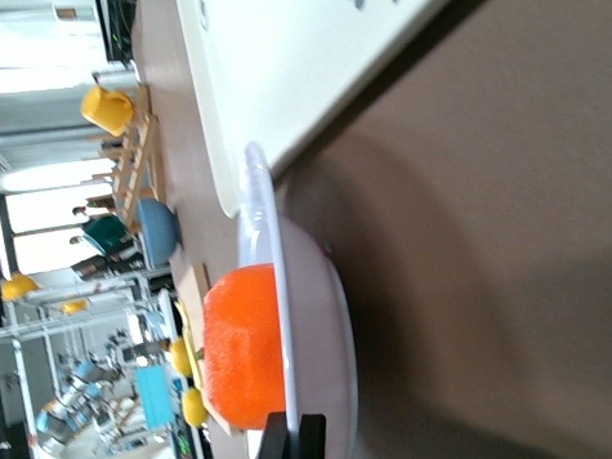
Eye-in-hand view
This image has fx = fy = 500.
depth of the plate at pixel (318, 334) 17.2 centimeters
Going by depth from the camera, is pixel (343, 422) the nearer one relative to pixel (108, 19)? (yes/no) yes
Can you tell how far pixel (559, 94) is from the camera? 10.9 centimeters
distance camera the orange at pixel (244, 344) 20.8 centimeters
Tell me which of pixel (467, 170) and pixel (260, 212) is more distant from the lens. pixel (260, 212)
